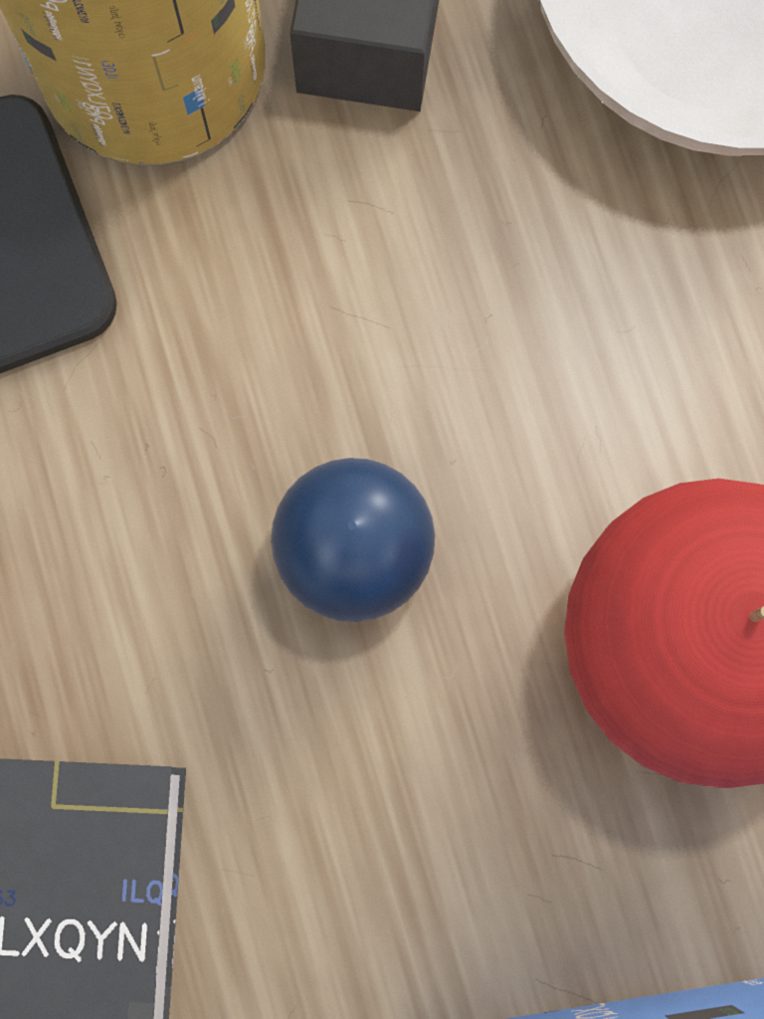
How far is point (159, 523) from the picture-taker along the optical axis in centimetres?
41.3

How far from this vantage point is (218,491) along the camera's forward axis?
415 millimetres

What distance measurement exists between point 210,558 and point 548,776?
0.109 metres

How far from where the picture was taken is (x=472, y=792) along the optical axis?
1.313 feet

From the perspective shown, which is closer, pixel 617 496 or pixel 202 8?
pixel 202 8

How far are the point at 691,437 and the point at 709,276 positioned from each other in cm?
4.8

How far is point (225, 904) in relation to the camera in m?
0.395

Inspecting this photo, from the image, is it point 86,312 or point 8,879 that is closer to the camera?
point 8,879

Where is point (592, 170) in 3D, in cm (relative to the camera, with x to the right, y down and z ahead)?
(6.1, -9.8, 43.3)

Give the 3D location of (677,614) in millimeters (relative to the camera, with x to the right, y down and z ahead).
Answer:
(67, 24, 341)

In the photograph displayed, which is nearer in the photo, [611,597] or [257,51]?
[611,597]

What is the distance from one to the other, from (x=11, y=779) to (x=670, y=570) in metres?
0.169

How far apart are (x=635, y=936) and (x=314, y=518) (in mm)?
140

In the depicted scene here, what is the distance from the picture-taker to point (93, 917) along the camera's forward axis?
364 mm

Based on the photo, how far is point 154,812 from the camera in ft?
1.210

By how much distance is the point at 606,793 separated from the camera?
40.0 centimetres

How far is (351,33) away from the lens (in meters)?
0.400
